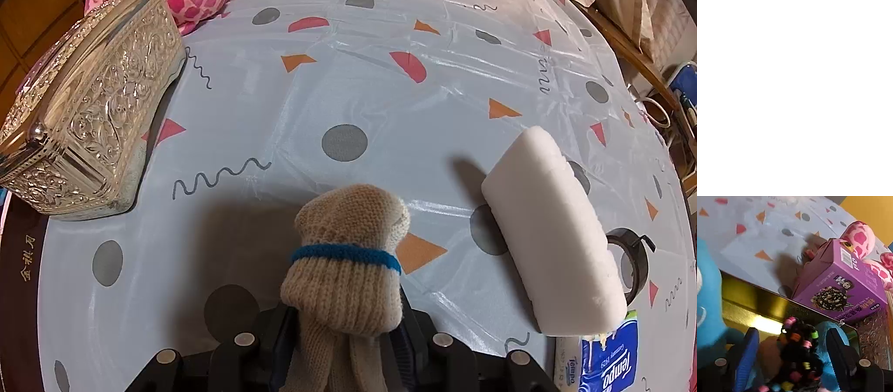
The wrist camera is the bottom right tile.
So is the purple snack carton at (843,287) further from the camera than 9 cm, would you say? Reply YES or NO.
YES
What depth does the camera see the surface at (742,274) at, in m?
Roughly 0.234 m.
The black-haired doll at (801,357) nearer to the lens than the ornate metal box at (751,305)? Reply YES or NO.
YES
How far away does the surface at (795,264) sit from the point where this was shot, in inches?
Around 11.9 in.
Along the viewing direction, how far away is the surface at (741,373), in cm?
I'd estimate 7.5 cm.
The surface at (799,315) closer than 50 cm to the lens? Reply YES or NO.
YES
